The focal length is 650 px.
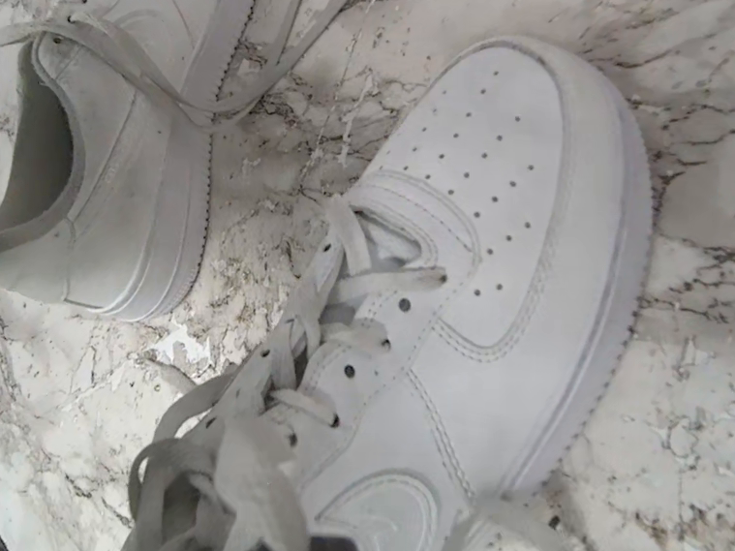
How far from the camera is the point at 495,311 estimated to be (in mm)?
207

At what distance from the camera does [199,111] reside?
35.5 cm

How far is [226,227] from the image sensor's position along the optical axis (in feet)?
1.154

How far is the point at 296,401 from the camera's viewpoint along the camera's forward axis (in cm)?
19.2

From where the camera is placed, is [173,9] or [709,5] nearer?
[709,5]

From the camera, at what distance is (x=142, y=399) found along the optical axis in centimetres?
36.3

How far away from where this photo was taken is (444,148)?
0.216 meters

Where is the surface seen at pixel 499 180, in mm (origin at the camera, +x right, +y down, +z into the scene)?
(40, -29, 209)

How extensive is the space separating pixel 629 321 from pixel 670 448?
0.126 ft

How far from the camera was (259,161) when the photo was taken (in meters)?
0.347

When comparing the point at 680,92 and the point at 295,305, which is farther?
the point at 680,92

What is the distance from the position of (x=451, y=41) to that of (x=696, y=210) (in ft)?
0.402

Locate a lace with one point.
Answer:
(258, 493)

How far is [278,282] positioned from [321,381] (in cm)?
13.3

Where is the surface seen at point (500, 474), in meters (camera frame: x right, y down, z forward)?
(0.039, 0.056, 0.214)

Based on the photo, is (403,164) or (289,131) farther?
(289,131)

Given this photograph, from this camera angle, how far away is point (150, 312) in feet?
1.139
